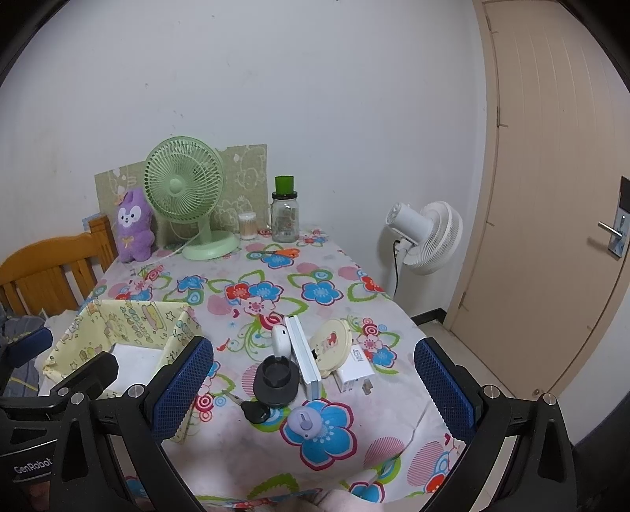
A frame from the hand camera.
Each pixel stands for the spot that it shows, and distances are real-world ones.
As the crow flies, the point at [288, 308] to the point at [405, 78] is 92.2cm.
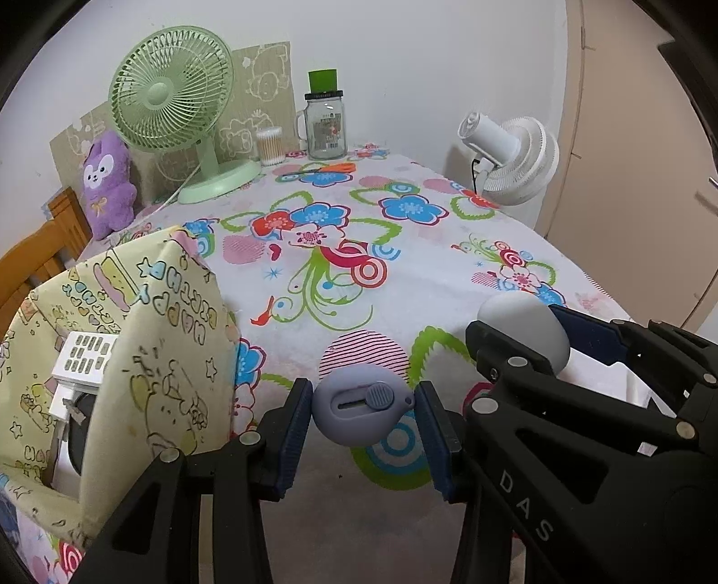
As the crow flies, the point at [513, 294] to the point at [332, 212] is 24.3cm.
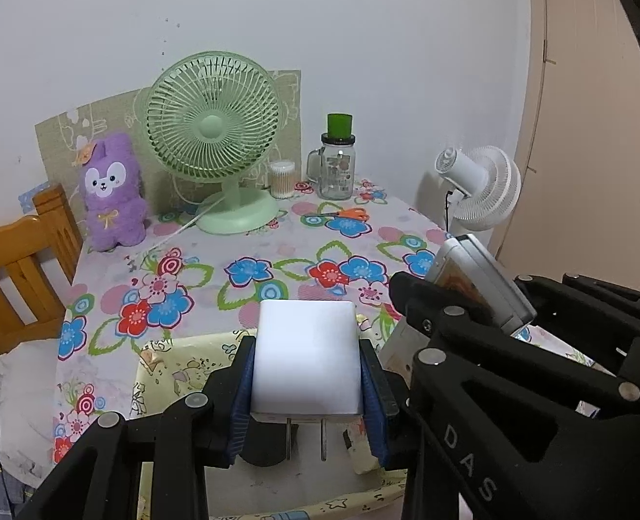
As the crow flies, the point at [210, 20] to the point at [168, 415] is 65.6cm.
